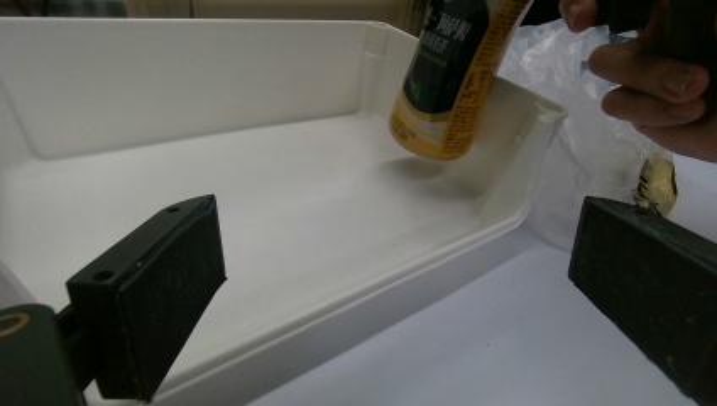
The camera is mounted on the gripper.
[request] Of pixel x=643, y=310 and pixel x=217, y=251, which one is farther from the camera?
[1] pixel x=217, y=251
[2] pixel x=643, y=310
[reply] 1
[request] how far away is pixel x=120, y=105 from the camera in this shot
[1] 149.1 cm
[2] 44.4 cm
[3] 81.3 cm
[4] 24.2 cm
[reply] 4
[request] Now determine: pixel x=249, y=105 or pixel x=694, y=241, which is farther from the camera?
[1] pixel x=694, y=241
[2] pixel x=249, y=105
[reply] 2
